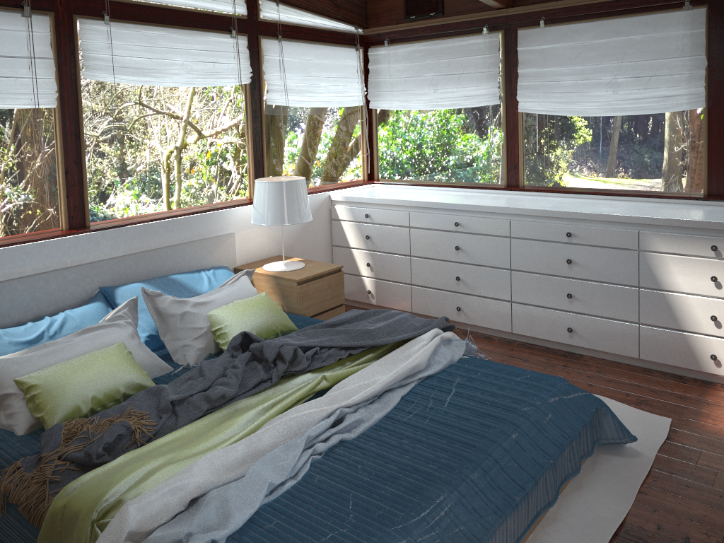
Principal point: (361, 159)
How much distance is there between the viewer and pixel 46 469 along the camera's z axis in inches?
82.0

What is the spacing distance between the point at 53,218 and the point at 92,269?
351 millimetres

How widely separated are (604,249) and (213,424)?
94.9 inches

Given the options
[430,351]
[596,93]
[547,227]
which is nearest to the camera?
[430,351]

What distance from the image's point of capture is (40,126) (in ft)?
10.5

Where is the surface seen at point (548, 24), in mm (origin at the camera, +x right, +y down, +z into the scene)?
(1335, -969, 4421)

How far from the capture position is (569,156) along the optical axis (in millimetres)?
4413

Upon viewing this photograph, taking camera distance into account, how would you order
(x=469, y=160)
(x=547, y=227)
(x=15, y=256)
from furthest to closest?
1. (x=469, y=160)
2. (x=547, y=227)
3. (x=15, y=256)

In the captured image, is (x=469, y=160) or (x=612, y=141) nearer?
(x=612, y=141)

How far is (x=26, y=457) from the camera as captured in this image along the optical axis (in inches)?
85.9

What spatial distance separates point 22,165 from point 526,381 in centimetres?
272

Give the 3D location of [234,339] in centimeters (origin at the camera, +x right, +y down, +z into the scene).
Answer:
(-58, 81, 279)

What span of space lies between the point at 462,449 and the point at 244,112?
286 centimetres

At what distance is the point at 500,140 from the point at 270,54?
6.09 ft

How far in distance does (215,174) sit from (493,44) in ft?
7.38

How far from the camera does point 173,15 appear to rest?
12.8ft

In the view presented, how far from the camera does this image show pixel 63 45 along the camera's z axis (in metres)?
3.38

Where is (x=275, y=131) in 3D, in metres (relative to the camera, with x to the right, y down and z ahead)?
(-0.65, -0.21, 4.63)

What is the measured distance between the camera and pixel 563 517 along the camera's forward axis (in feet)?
7.32

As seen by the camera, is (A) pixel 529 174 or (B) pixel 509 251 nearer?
(B) pixel 509 251

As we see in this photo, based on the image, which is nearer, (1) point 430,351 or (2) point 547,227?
(1) point 430,351

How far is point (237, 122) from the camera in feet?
14.3

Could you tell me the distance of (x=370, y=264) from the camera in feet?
15.4
